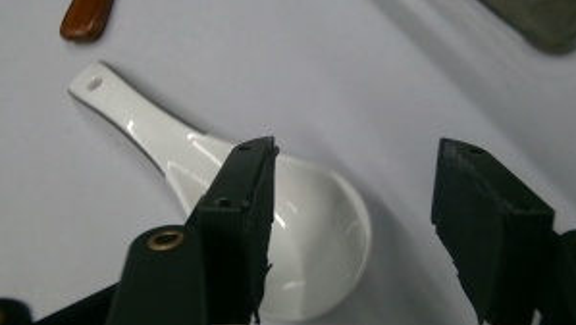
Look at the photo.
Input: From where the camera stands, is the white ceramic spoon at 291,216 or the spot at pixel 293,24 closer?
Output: Going with the white ceramic spoon at 291,216.
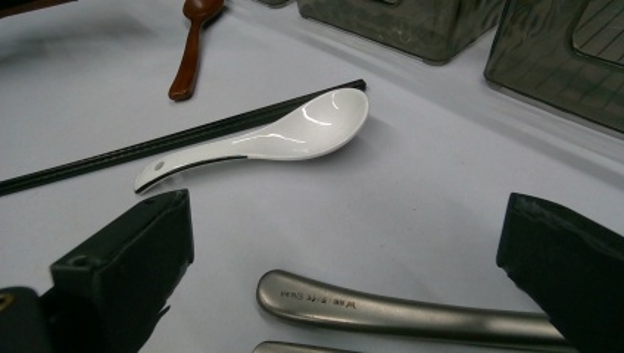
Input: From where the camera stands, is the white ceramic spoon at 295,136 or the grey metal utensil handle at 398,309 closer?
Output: Going with the grey metal utensil handle.
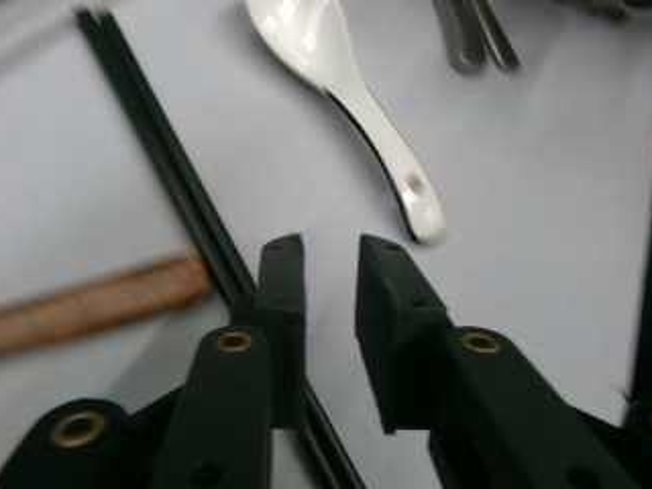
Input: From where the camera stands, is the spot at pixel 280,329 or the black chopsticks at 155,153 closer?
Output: Going with the spot at pixel 280,329.
